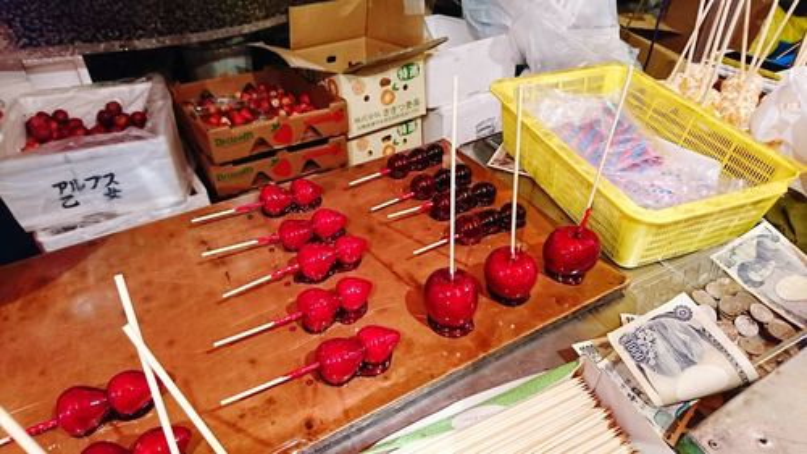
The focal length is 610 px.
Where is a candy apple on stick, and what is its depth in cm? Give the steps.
Location: (452, 280)
Edges: (449, 335), (455, 76)
Span in pixels = √((455 - 449)² + (335 - 76)²) = 259 px
Real span ≈ 25.4 cm
Distance from the camera = focal length · real span / span in pixels = 610 · 25.4 / 259 = 59.8 cm
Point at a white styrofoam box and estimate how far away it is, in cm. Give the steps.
Location: (117, 222)
Edges: (37, 243), (207, 196)
Span in pixels = √((207 - 37)² + (243 - 196)²) = 176 px
Real span ≈ 26.8 cm
Distance from the camera = focal length · real span / span in pixels = 610 · 26.8 / 176 = 92.9 cm
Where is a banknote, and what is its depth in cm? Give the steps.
Location: (680, 354)
Edges: (609, 333), (756, 377)
Span in pixels = √((756 - 609)² + (377 - 333)²) = 153 px
Real span ≈ 14.6 cm
Distance from the camera = focal length · real span / span in pixels = 610 · 14.6 / 153 = 58.2 cm
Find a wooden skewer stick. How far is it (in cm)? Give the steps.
Location: (454, 181)
Edges: (452, 278), (455, 76)
Span in pixels = √((455 - 452)² + (278 - 76)²) = 202 px
Real span ≈ 18.4 cm
Distance from the camera = focal length · real span / span in pixels = 610 · 18.4 / 202 = 55.6 cm
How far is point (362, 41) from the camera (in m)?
1.144
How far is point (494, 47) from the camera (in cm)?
115.1
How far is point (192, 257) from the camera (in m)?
0.722
